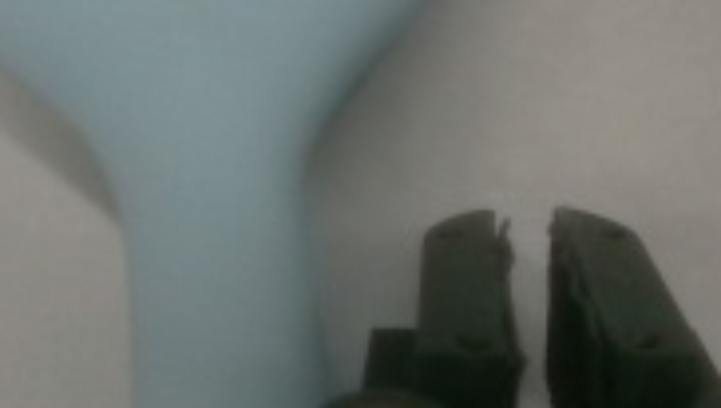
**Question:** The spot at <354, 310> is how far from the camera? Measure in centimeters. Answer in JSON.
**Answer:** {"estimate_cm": 12.3}

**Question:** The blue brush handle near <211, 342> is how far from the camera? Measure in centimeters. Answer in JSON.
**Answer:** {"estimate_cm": 9.5}

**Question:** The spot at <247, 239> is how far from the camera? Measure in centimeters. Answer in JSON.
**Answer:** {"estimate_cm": 9.4}

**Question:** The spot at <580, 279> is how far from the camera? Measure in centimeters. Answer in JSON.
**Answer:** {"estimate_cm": 8.3}

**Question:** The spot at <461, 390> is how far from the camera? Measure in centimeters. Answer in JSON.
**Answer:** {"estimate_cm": 7.2}

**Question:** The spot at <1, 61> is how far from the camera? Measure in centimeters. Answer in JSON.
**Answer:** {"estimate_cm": 10.0}

